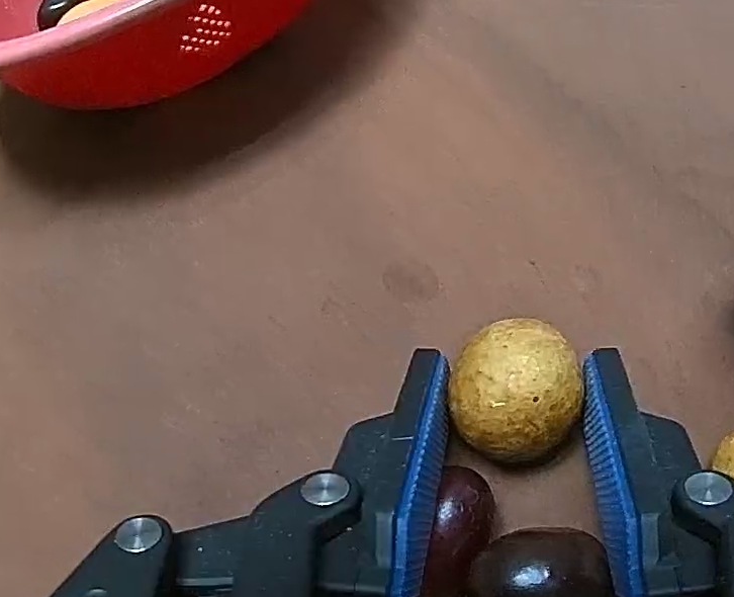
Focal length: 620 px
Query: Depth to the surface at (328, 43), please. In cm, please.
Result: The surface at (328, 43) sits 20.3 centimeters from the camera.
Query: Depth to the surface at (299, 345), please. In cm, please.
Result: The surface at (299, 345) sits 15.0 centimeters from the camera.
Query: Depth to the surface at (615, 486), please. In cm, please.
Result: The surface at (615, 486) sits 8.1 centimeters from the camera.
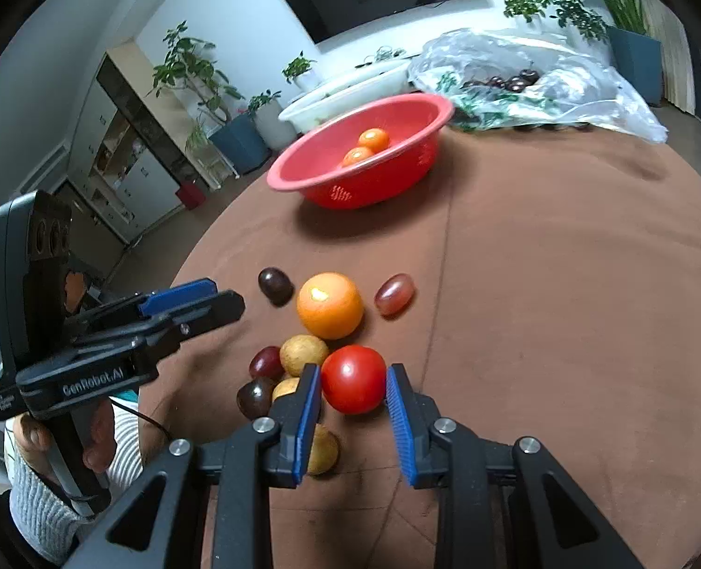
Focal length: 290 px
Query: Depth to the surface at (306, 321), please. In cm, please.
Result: The surface at (306, 321) sits 15.6 centimeters from the camera.
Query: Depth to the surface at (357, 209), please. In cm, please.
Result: The surface at (357, 209) sits 26.1 centimeters from the camera.
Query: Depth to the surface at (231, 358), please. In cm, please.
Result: The surface at (231, 358) sits 20.9 centimeters from the camera.
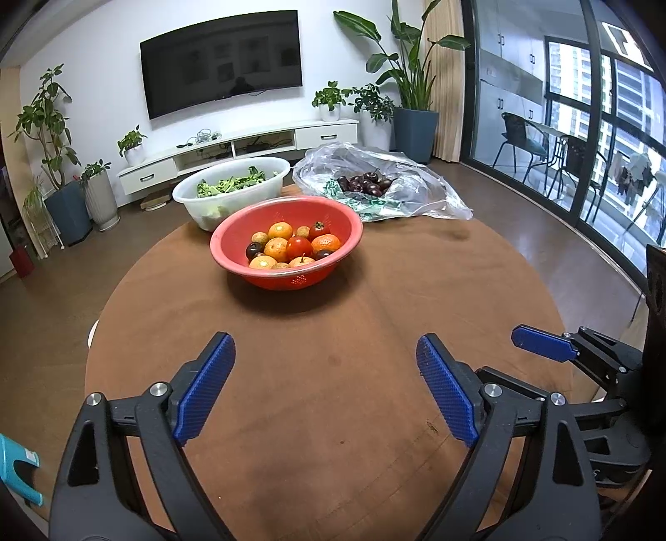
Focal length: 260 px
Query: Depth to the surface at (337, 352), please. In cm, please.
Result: The surface at (337, 352) sits 24.1 centimeters from the camera.
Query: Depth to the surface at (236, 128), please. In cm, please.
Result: The surface at (236, 128) sits 189.3 centimeters from the camera.
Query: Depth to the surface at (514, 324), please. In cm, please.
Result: The surface at (514, 324) sits 24.1 centimeters from the camera.
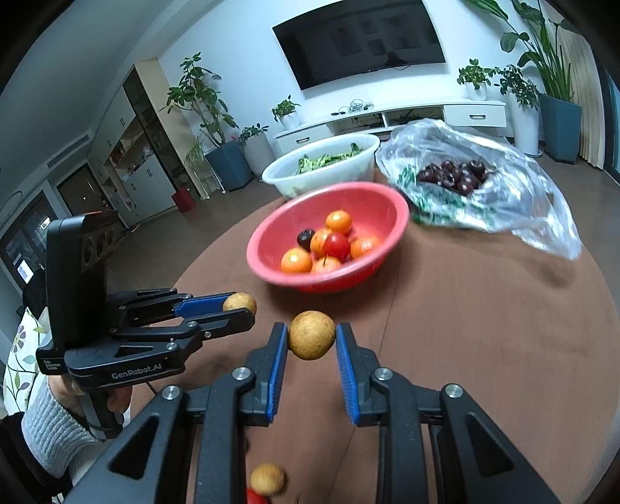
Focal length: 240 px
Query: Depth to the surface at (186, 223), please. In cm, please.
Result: The surface at (186, 223) sits 242.4 centimeters from the camera.
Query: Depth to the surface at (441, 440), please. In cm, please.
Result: The surface at (441, 440) sits 5.1 centimeters from the camera.
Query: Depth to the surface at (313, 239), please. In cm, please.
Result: The surface at (313, 239) sits 30.0 centimeters from the camera.
